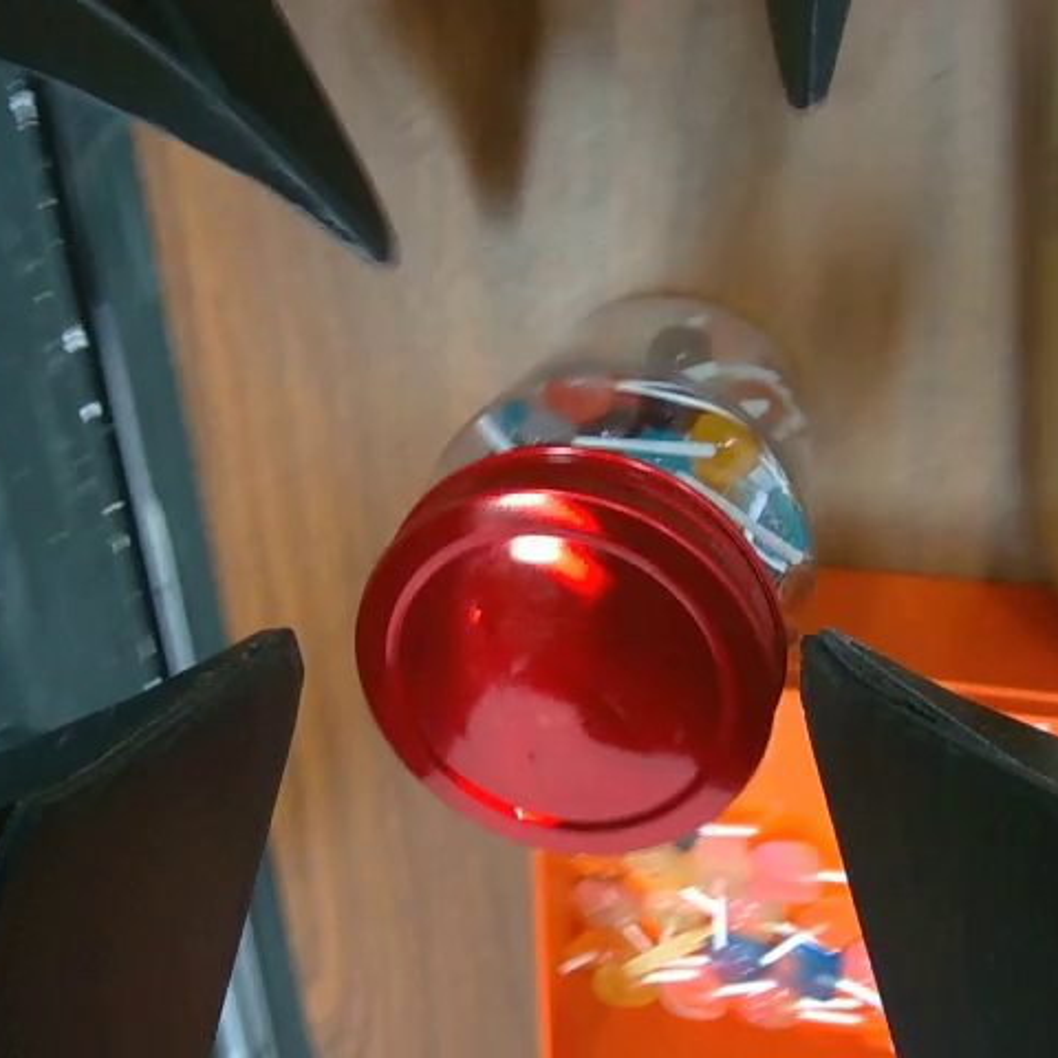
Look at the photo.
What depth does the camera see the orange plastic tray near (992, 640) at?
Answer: 20.0 cm.
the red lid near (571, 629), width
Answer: 6.2 cm.
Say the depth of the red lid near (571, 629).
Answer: 12.5 cm.
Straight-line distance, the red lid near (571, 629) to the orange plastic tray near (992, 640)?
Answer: 12.5 cm.
